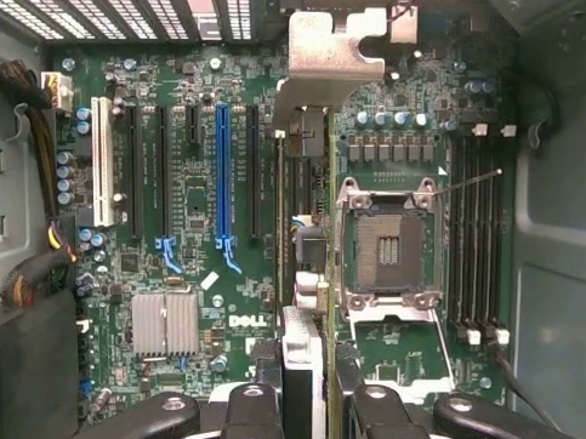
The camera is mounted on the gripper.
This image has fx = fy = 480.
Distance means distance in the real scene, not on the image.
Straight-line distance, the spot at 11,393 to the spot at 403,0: 31.4 cm.
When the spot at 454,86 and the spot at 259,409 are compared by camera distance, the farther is the spot at 454,86.
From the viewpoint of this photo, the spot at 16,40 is 28.1 cm away.
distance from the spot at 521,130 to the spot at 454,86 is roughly 5.6 cm
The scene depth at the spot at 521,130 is 33.9 cm.
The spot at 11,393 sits 23.0 cm from the camera.
